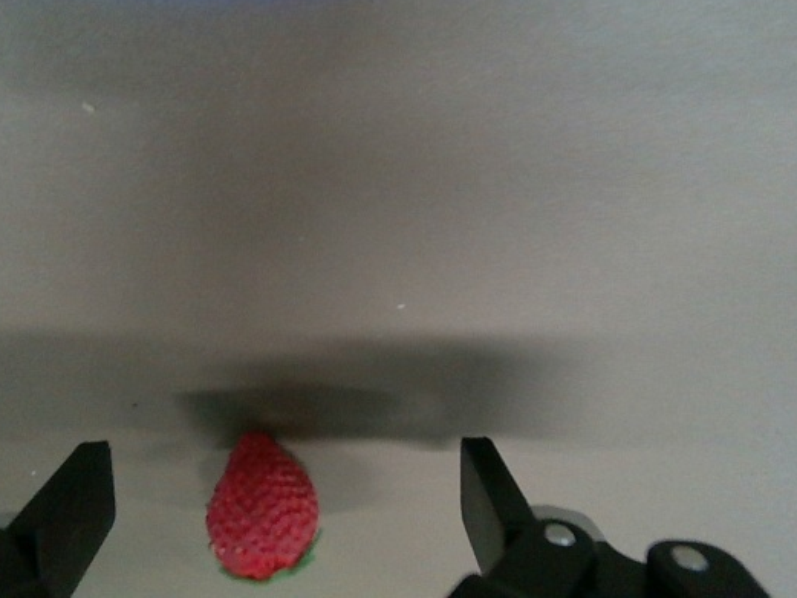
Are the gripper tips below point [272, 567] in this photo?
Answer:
No.
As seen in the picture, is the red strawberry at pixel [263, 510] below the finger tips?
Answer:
Yes.
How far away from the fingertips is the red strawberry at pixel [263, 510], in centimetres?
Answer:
1.7 centimetres.
